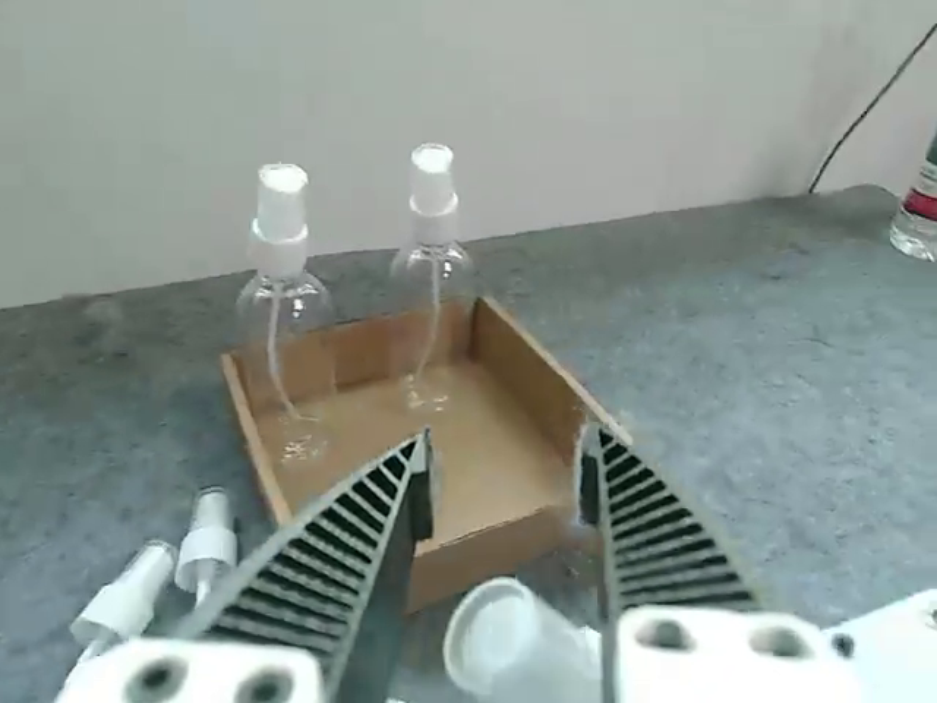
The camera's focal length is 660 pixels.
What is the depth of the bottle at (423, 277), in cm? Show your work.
Actual size ~ 4.0 cm
Opposite edges: (391, 277), (473, 277)
Apparent size = 473 - 391 = 82 px
Depth = focal length * actual size / apparent size = 660 * 4.0 / 82 = 32.2 cm
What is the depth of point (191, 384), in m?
0.371
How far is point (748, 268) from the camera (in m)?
0.530
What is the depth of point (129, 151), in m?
0.402
